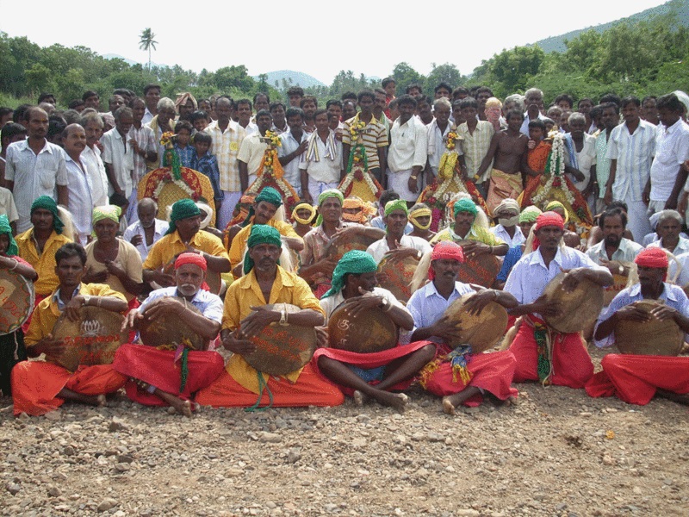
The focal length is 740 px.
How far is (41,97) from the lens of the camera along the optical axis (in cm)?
1152

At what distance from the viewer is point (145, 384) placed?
5.32 metres

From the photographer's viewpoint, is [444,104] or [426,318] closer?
[426,318]

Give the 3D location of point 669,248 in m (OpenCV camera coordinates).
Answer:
(3.00, -0.09, 6.86)

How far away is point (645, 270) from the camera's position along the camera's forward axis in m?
5.77

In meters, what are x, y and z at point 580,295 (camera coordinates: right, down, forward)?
(1.87, 0.30, 5.91)

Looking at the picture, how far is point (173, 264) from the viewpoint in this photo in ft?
20.9

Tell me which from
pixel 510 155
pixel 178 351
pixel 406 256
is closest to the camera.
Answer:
pixel 178 351

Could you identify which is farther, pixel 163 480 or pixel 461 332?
pixel 461 332

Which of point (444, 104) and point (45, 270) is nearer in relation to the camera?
point (45, 270)

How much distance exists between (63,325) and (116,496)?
172 centimetres

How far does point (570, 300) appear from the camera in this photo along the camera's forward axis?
19.4ft

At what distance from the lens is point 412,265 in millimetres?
6785

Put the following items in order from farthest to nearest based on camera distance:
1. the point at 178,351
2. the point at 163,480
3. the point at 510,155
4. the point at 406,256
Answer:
the point at 510,155, the point at 406,256, the point at 178,351, the point at 163,480

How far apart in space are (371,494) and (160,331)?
210 cm

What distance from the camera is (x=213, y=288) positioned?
6.74m

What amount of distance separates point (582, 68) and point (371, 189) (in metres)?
25.8

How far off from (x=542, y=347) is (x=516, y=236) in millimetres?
2024

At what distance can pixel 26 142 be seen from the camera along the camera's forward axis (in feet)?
24.9

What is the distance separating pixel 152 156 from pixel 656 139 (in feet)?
20.6

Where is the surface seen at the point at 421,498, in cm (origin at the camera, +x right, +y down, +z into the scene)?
(43, 133, 411)

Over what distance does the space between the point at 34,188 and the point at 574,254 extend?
5.29 meters

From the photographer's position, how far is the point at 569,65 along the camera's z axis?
1245 inches
